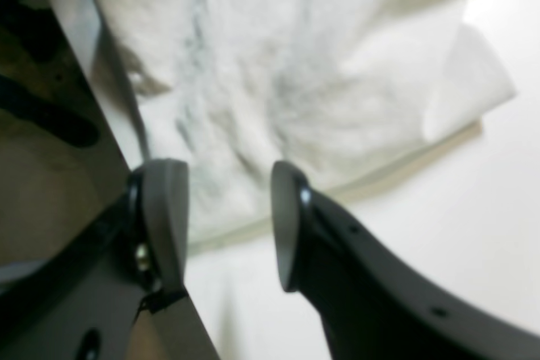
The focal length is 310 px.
Can you tell how far the dark shoe at pixel (59,121) is from the camera?
[1] 99cm
[2] 215cm
Answer:
1
Determine whether the dark shoe at pixel (59,121) is narrower than 21cm.
[1] No
[2] Yes
Answer:
2
